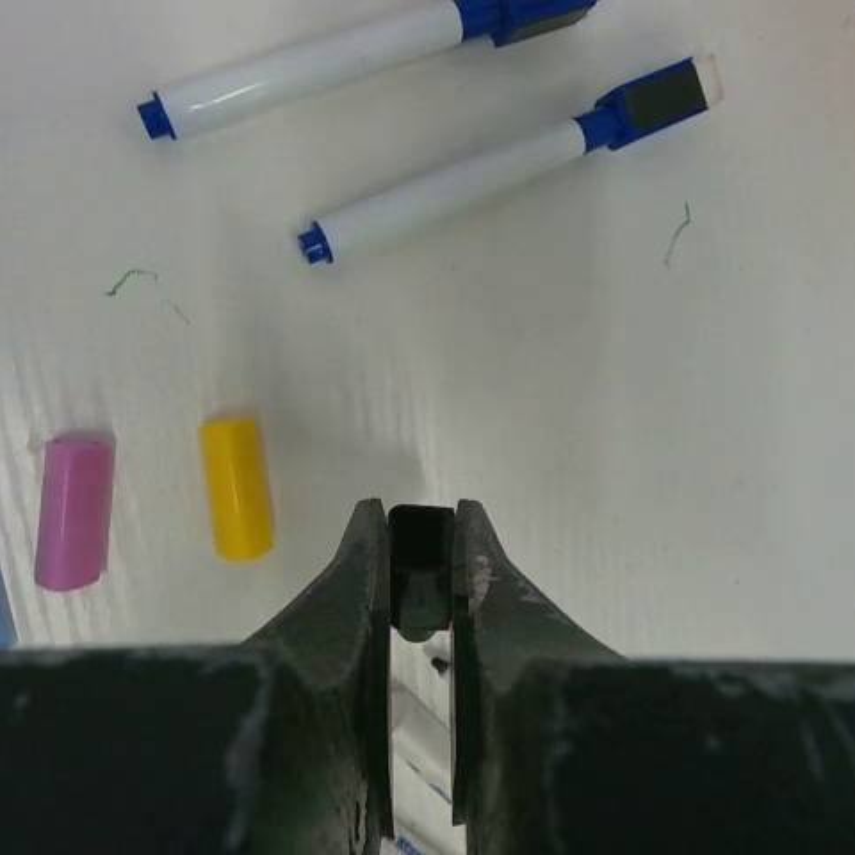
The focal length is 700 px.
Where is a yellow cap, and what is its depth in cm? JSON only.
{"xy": [241, 524], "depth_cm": 15.1}
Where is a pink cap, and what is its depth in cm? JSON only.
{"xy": [72, 561], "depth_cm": 14.2}
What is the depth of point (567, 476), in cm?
18.1
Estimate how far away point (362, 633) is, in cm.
8.2
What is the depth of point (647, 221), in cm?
17.9
